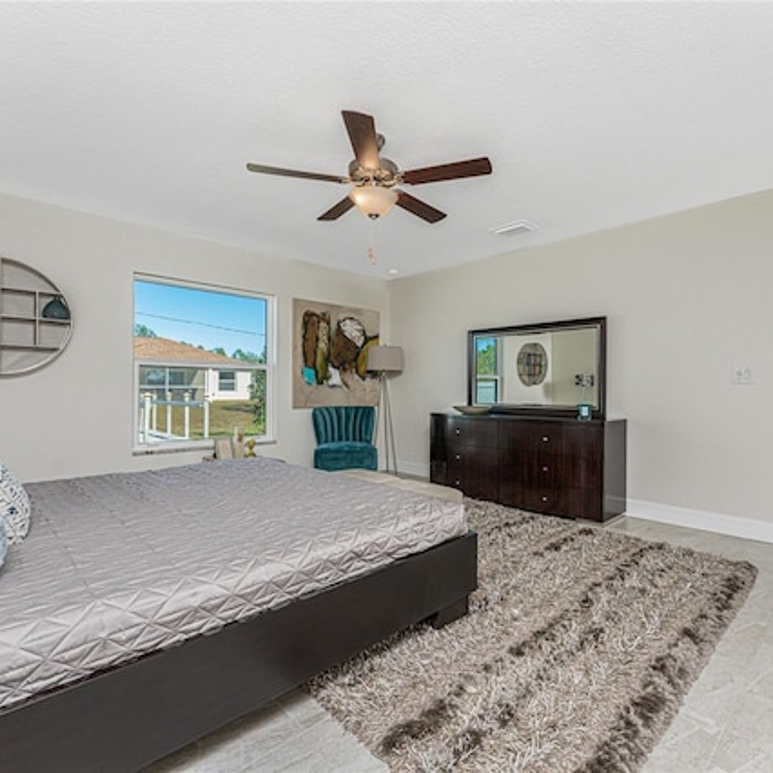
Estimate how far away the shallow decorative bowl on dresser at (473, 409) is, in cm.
500.0
